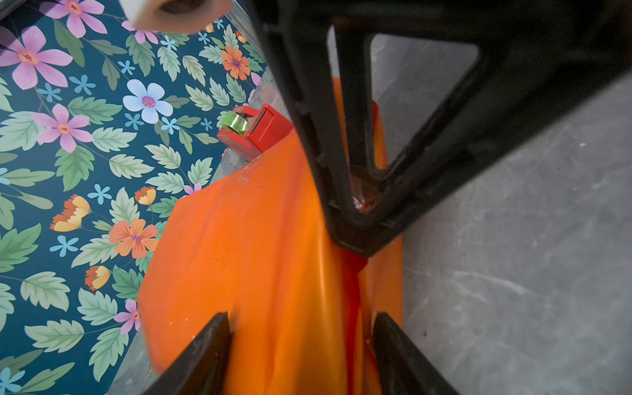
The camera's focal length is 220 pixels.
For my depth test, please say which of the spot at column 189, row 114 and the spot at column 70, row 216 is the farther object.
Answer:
The spot at column 189, row 114.
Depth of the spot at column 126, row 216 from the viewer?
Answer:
44.0 centimeters.
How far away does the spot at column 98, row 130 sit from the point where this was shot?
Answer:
42.7 centimeters.
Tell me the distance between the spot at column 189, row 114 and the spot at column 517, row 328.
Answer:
63.0 centimeters.
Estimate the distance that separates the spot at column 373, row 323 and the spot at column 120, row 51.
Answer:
65.2 centimeters.
